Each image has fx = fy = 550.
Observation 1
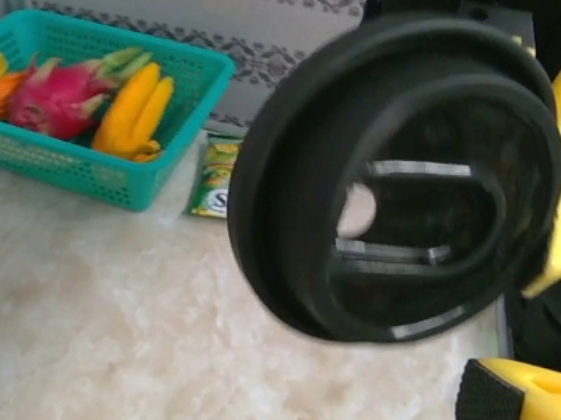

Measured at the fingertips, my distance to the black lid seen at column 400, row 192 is 0.064m.
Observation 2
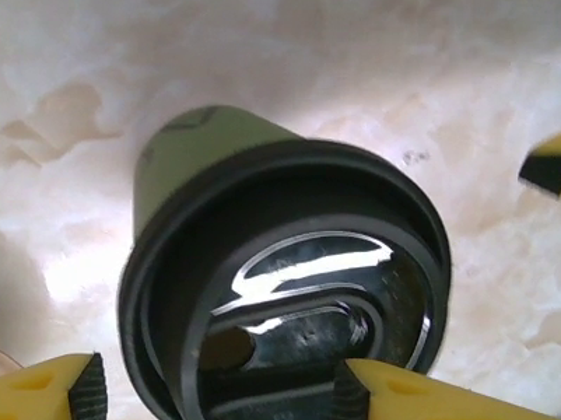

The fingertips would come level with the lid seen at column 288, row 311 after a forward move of 0.031m.
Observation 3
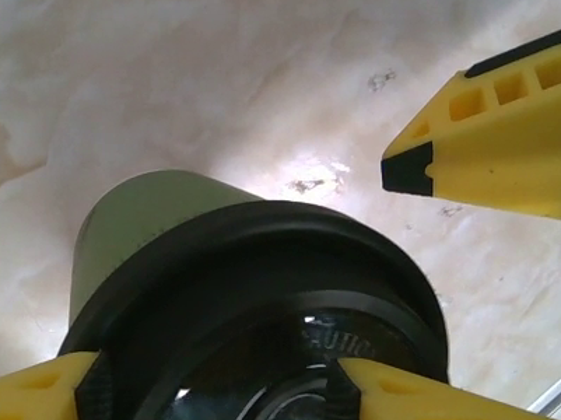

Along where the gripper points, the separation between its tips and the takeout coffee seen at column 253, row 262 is 0.013m.
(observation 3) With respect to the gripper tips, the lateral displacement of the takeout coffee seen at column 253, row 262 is 0.006m to the right.
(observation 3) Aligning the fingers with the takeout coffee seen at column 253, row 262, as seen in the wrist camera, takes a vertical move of 0.016m up.
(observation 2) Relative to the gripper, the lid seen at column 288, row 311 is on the right.
